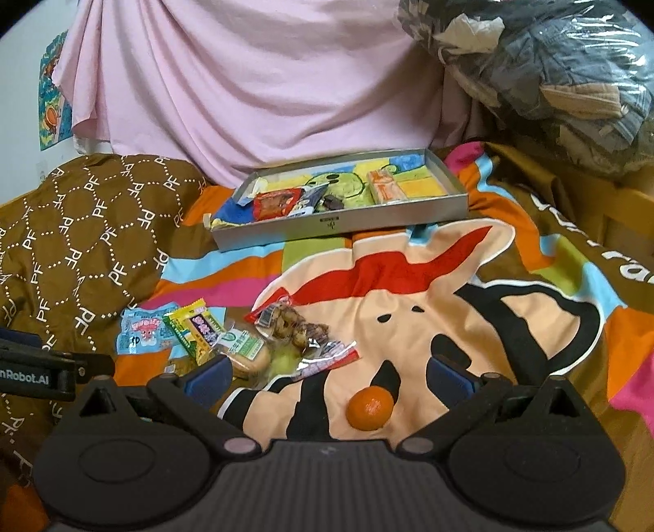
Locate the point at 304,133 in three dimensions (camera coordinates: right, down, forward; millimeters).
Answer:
(-49, -298, 545)

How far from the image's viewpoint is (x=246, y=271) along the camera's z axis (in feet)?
1.224

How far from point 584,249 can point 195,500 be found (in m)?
0.400

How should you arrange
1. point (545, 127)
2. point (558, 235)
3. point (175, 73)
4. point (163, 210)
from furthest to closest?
point (175, 73) > point (163, 210) > point (545, 127) > point (558, 235)

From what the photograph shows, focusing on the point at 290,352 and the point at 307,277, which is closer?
the point at 290,352

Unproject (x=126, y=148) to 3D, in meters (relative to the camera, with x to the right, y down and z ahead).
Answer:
(-0.446, -0.299, 0.507)

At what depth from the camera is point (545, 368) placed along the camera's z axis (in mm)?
160

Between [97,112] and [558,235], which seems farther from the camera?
[97,112]

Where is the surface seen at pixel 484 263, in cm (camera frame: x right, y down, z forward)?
(15.2, -2.1, 27.1)

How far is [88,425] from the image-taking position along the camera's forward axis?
0.049m

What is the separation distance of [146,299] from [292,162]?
0.372 metres

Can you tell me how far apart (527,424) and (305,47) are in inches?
26.86

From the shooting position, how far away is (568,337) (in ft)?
0.538

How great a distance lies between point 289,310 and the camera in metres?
0.312

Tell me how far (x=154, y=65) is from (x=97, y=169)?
25.1 centimetres

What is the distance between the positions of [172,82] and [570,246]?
2.444 feet

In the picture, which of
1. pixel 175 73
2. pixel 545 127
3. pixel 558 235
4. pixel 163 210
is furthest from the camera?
pixel 175 73

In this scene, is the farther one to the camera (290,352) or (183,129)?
(183,129)

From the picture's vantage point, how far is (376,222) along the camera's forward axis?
37.3 centimetres

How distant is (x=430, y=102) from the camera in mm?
546

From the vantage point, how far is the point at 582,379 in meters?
0.139

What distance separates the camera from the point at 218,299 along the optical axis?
1.133ft

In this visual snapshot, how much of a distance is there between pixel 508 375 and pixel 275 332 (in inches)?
8.52
